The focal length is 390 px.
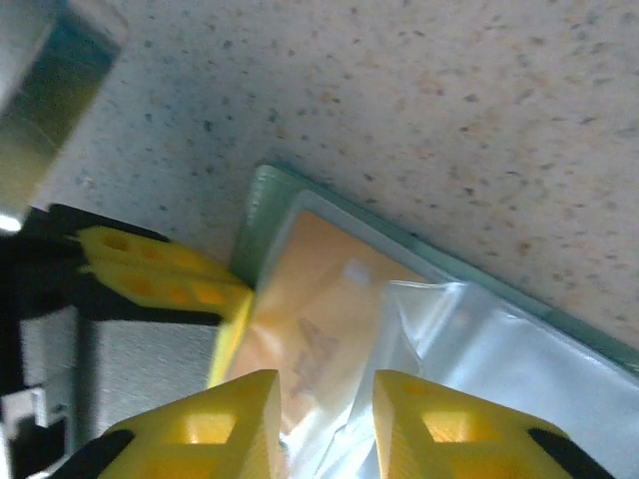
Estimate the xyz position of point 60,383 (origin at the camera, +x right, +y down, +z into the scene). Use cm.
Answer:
(-6.2, 3.3, 9.2)

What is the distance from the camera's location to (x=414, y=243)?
12.6 centimetres

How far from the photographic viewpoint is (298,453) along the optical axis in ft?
0.503

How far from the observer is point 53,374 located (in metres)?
0.089

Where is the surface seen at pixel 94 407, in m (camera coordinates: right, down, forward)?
(-0.057, 0.041, 0.097)

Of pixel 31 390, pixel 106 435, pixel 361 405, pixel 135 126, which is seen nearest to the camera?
pixel 106 435

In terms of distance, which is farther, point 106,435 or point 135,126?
point 135,126

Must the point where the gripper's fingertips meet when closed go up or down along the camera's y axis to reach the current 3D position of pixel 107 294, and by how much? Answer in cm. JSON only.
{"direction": "up", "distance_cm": 2.2}

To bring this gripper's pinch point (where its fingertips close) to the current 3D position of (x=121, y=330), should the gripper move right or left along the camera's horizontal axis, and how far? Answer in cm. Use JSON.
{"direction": "left", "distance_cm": 4.7}

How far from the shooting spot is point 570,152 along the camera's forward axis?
0.106 metres

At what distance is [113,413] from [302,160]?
0.305ft

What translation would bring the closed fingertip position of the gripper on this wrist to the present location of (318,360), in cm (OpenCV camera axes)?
(-0.2, 0.7, 4.5)

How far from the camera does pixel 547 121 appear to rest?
0.349 feet

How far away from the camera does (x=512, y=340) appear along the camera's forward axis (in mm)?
117

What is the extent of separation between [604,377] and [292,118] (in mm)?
123

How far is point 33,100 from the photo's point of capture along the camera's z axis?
0.062 meters

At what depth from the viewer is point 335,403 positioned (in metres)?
0.138

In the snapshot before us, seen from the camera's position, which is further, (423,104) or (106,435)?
(423,104)

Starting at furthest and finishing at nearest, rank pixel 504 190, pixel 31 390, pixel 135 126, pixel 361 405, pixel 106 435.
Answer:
pixel 135 126, pixel 361 405, pixel 504 190, pixel 31 390, pixel 106 435

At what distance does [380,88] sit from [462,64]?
0.024 meters

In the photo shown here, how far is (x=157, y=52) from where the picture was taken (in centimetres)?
14.4

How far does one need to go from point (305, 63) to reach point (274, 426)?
10.7cm

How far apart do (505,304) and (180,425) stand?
3.83 inches

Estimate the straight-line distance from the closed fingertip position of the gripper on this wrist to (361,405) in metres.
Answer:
0.049

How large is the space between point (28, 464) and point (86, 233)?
6.1 cm

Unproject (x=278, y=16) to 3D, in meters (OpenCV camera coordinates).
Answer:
(-0.014, -0.074, 0.126)
